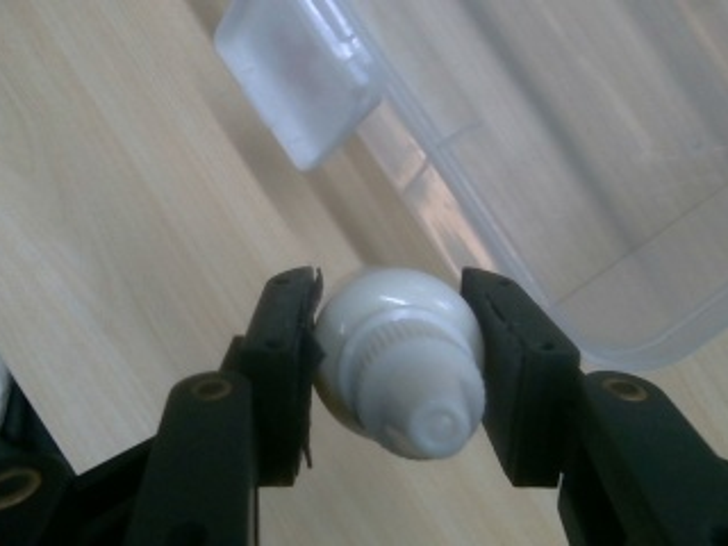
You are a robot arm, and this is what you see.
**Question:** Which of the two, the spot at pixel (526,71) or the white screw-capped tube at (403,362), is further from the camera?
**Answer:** The spot at pixel (526,71).

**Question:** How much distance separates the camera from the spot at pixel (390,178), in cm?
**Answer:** About 25.7 cm.

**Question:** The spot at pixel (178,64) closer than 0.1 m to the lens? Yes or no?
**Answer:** No.

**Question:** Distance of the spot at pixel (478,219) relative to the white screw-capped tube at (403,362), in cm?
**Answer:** About 19.9 cm.

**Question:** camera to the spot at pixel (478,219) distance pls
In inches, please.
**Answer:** About 10.3 in.

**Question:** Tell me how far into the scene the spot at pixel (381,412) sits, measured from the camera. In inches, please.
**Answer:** About 2.8 in.

